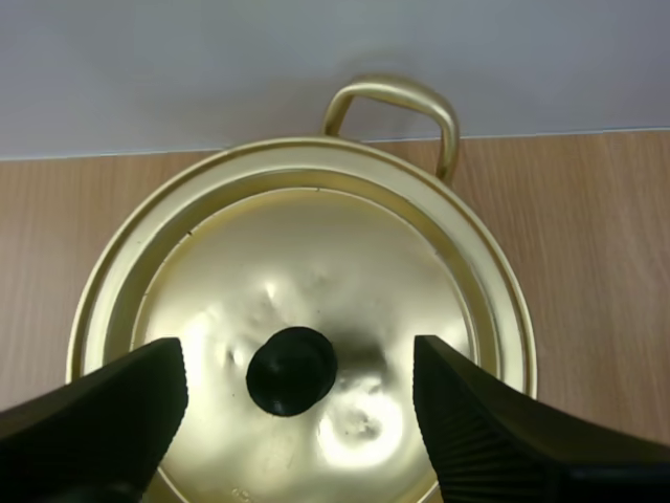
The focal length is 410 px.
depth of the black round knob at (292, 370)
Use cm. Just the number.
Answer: 13.2
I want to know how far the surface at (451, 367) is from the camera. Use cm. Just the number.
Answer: 9.0
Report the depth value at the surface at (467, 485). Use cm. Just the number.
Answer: 7.9
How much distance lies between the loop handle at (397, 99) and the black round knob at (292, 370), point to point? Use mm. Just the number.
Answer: 100
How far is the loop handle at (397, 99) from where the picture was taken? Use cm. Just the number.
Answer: 14.3
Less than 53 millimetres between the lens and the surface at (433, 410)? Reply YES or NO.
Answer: NO.
